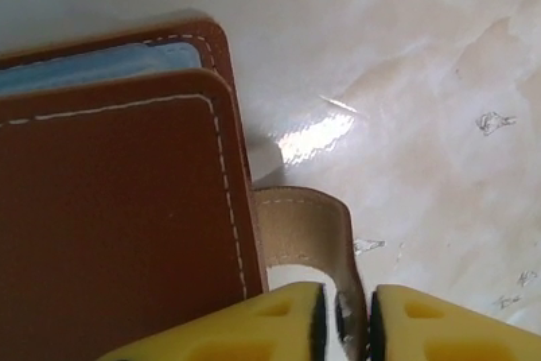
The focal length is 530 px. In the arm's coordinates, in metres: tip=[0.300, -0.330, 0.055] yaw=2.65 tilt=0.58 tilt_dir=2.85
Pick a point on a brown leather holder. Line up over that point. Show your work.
Brown leather holder: at (94, 218)
Going straight down, the gripper lands at: (271, 225)
Offset right in the picture ≈ -0.037 m
Offset up in the picture ≈ 0.024 m
Picture right, in the arm's axes = (cos(yaw), sin(yaw)) = (cos(2.65), sin(2.65)) = (-0.882, 0.472)
Picture up, in the arm's axes = (-sin(yaw), cos(yaw)) = (-0.472, -0.882)
Move = offset right × picture right + offset up × picture up = -0.037 × (-0.882, 0.472) + 0.024 × (-0.472, -0.882) = (0.021, -0.039) m
Target = tip + move = (0.300, -0.330) + (0.021, -0.039) = (0.321, -0.369) m
Length of the move = √(0.021² + (-0.039)²) = 0.044 m
Lined up already (within 0.02 m)? 0.044 ≥ 0.02, so no
